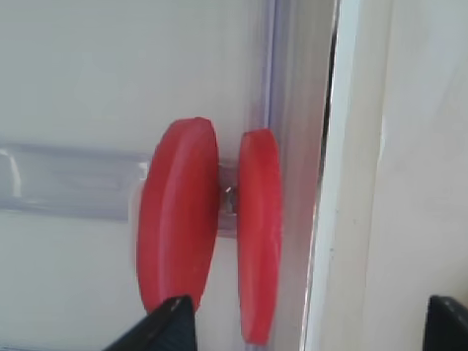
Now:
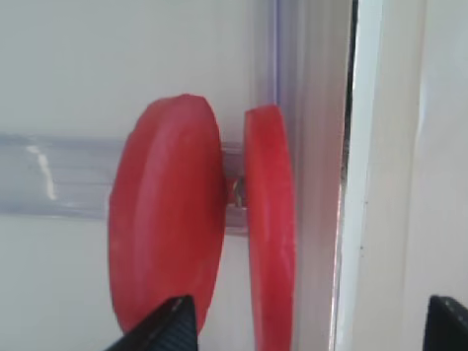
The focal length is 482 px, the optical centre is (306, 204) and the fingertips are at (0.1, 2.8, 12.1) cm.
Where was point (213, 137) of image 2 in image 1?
[214, 153]
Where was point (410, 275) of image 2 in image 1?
[371, 274]
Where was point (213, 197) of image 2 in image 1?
[210, 204]
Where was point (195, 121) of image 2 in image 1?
[203, 139]
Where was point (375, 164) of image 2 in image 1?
[345, 178]
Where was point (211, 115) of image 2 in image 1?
[214, 136]
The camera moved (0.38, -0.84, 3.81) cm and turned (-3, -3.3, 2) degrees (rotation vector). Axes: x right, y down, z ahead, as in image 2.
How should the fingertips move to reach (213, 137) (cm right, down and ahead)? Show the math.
Match in image 1: (214, 153)
Lens distortion: small
Without the rotation = (214, 153) rotated by (3, 3.3, -2) degrees = (240, 131)
Parallax in x = 240 - 213 = 27 px
Pixels from centre = 240 - 306 = -66 px
Depth = (focal length · move right - pixels from centre · move ahead) / parallax = (482 · 0.38 - (-66) · 3.81) / 27 = (183.16 - (-251.46)) / 27 = 434.62 / 27 = 16.1 cm
Right of the camera = (x - centre x) · depth / focal length = (213 - 306) · 16.1 / 482 = -3.1 cm
Down from the camera = (y - centre y) · depth / focal length = (137 - 204) · 16.1 / 482 = -2.2 cm
Offset = (right, down, depth) - fingertips = (-3.1, -2.2, 16.1) - (0.1, 2.8, 12.1) = (-3.2, -5.0, 4.0) cm
Between the fingers? no
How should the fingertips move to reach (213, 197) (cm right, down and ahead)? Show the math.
Match in image 1: (210, 204)
Lens distortion: small
Without the rotation = (210, 204) rotated by (3, 3.3, -2) degrees = (238, 182)
Parallax in x = 238 - 213 = 25 px
Pixels from centre = 238 - 306 = -68 px
Depth = (focal length · move right - pixels from centre · move ahead) / parallax = (482 · 0.38 - (-68) · 3.81) / 25 = (183.16 - (-259.08)) / 25 = 442.24 / 25 = 17.7 cm
Right of the camera = (x - centre x) · depth / focal length = (213 - 306) · 17.7 / 482 = -3.4 cm
Down from the camera = (y - centre y) · depth / focal length = (197 - 204) · 17.7 / 482 = -0.3 cm
Offset = (right, down, depth) - fingertips = (-3.4, -0.3, 17.7) - (0.1, 2.8, 12.1) = (-3.5, -3.1, 5.6) cm
Between the fingers? no
